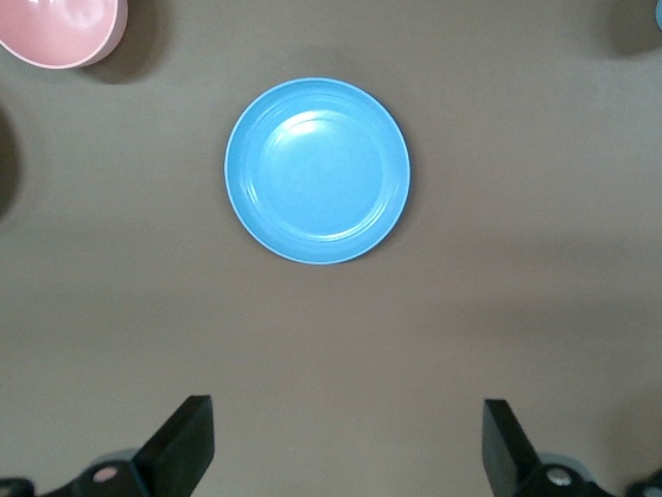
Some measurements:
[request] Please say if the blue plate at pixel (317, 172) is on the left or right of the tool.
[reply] Left.
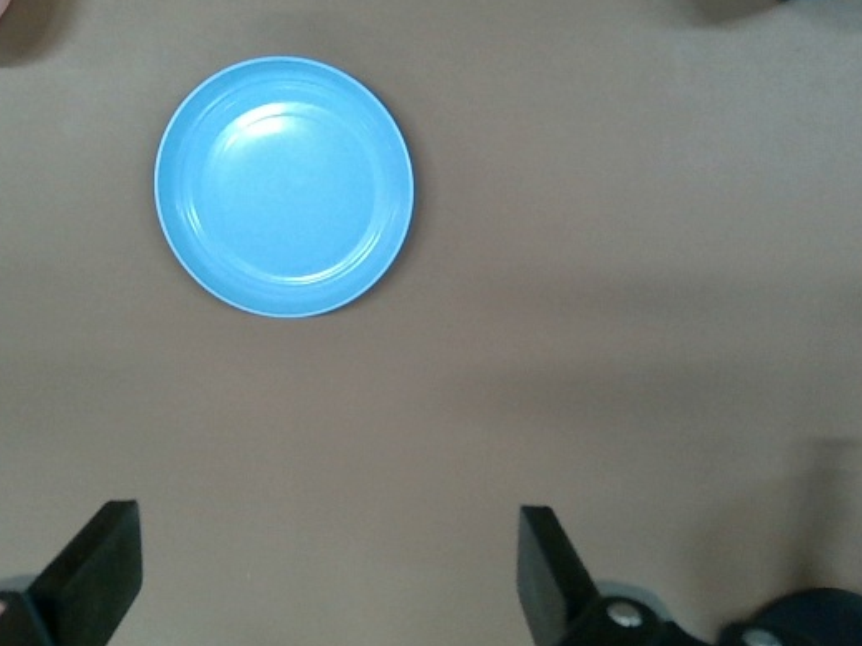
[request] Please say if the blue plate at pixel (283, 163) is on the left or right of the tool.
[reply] Left.
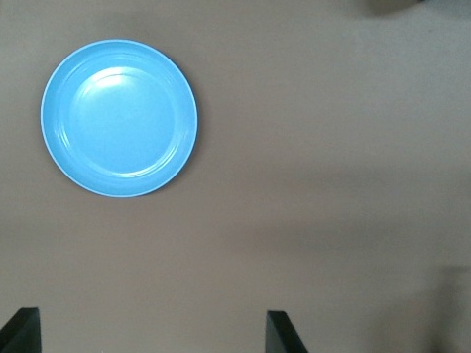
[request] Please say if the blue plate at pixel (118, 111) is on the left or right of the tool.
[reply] Left.
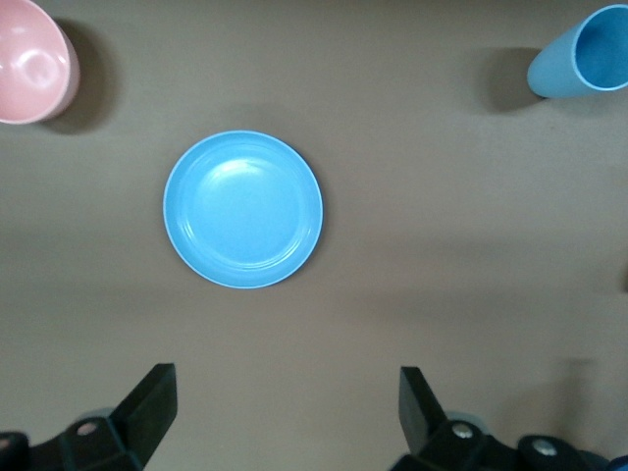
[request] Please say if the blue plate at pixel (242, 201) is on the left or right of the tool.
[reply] Left.
